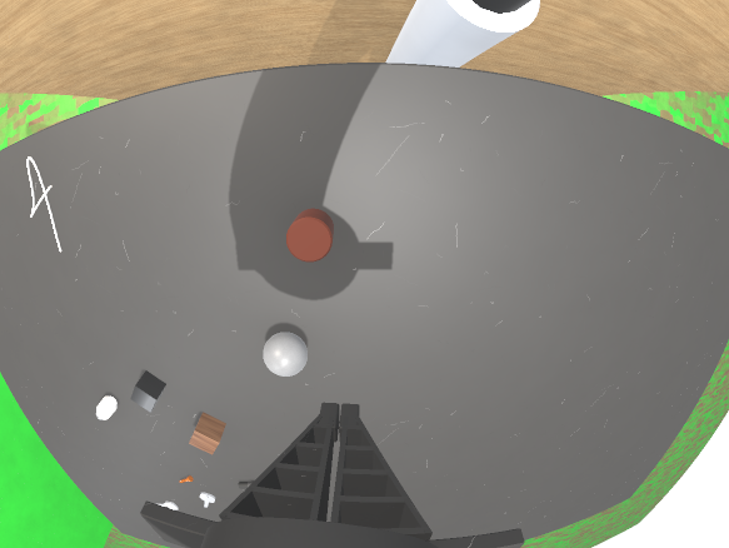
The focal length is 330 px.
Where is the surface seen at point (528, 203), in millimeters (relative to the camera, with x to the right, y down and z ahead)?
(143, -62, 263)

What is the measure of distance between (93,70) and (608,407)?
3.475 ft

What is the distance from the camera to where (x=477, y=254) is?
0.28m

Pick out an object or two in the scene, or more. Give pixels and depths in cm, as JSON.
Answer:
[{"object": "cube", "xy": [208, 433], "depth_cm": 31.3}, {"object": "cylinder", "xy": [310, 235], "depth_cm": 22.9}, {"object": "key", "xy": [206, 498], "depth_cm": 40.4}, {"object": "ball", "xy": [285, 354], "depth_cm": 26.4}, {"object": "plug", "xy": [106, 408], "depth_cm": 30.5}]

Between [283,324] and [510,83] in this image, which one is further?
[283,324]

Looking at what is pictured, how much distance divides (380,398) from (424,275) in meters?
0.14

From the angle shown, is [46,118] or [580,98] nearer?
[580,98]

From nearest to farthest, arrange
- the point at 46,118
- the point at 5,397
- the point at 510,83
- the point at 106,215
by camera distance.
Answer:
the point at 510,83, the point at 106,215, the point at 5,397, the point at 46,118

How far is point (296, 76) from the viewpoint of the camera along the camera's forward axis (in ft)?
0.71

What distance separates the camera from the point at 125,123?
216mm

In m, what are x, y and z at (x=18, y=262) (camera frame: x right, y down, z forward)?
(-0.426, -0.015, 0.250)

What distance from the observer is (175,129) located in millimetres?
224

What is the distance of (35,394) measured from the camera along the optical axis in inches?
12.93

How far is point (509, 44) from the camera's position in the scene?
48.6 cm

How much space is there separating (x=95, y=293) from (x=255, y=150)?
0.23 m

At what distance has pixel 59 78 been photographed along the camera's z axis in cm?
35.8

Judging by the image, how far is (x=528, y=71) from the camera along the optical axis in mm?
660

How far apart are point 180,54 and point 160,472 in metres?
0.73
